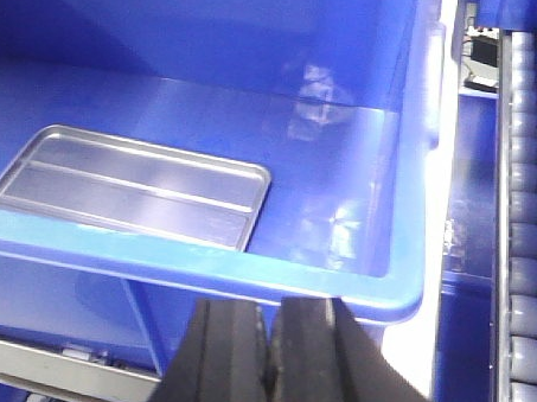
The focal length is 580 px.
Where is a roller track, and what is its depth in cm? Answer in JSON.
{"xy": [524, 247], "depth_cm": 48.4}
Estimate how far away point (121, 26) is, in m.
0.592
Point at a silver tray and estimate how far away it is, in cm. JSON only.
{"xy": [125, 195], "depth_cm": 51.8}
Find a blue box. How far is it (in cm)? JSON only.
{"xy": [406, 128], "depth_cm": 33.6}
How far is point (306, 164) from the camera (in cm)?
53.9
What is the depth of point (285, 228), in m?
0.493
